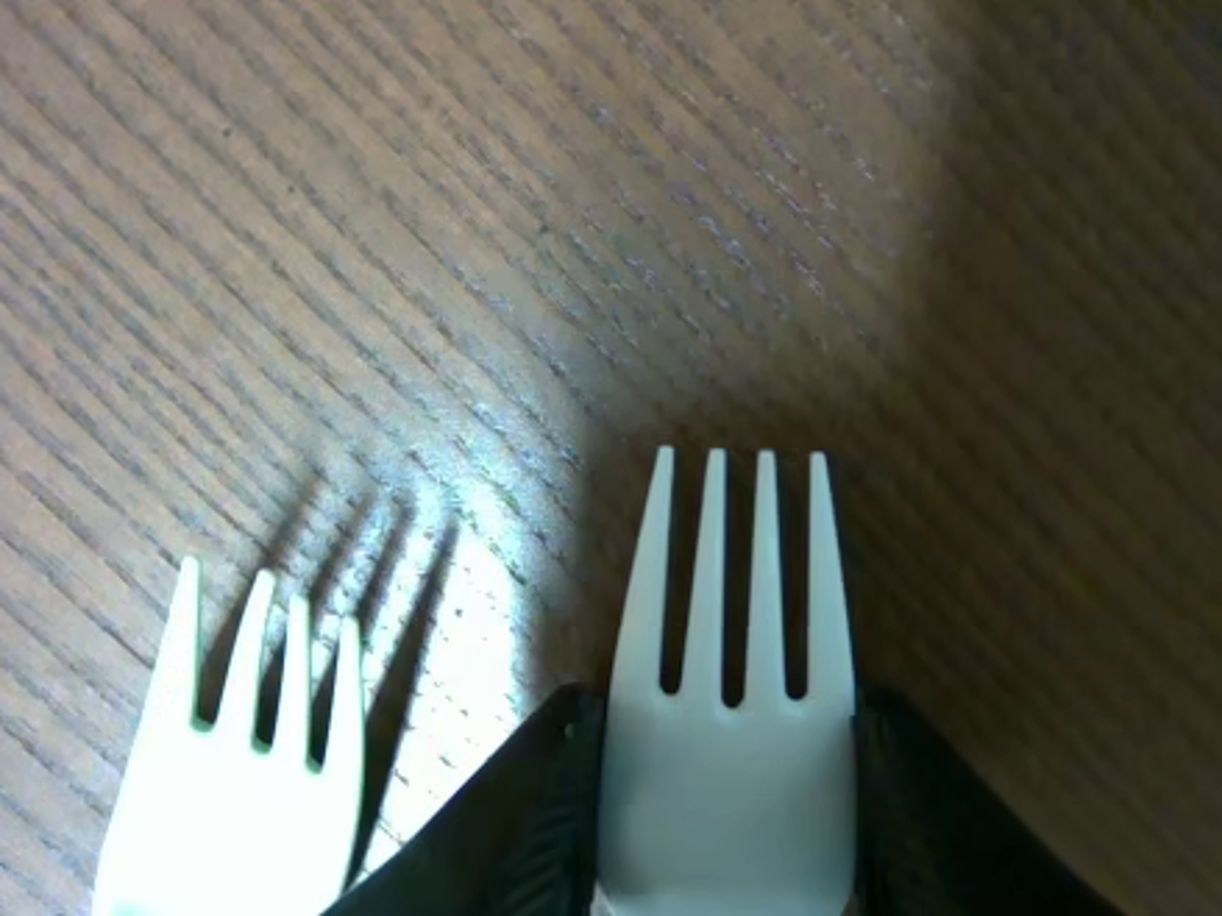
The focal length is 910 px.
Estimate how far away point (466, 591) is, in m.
0.097
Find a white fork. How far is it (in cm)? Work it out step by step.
Position in the image: (229, 833)
Opposite edges: (140, 731), (360, 791)
Apparent span = √((360 − 140)² + (791 − 731)²) = 228 px
True span ≈ 2.4 cm
Distance = focal length × true span ÷ apparent span = 910 × 2.4 ÷ 228 = 9.6 cm
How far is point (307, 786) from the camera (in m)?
0.095
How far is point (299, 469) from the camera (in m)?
0.095
